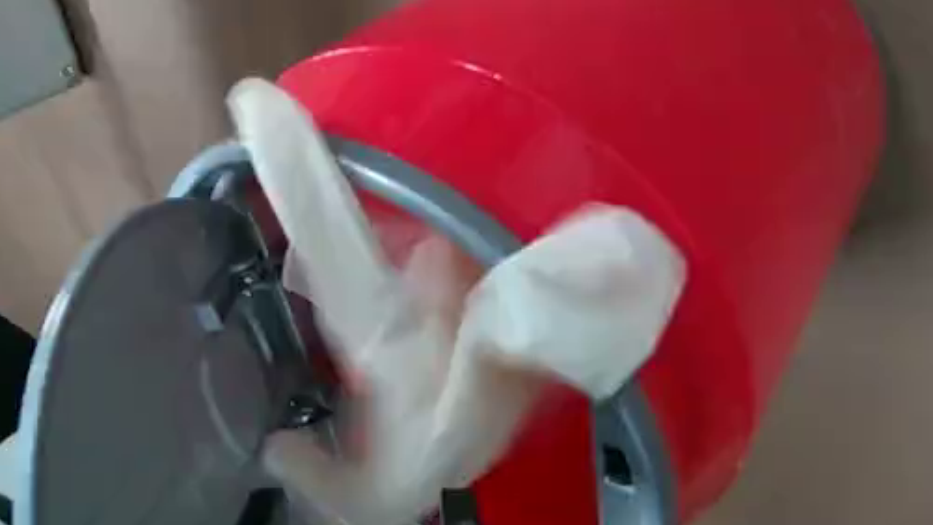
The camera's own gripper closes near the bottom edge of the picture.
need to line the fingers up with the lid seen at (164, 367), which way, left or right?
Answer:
Confirmed: left.
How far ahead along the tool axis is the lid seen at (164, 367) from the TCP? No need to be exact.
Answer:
Approximately 1 in.
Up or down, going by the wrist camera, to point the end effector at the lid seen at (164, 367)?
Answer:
Go up.
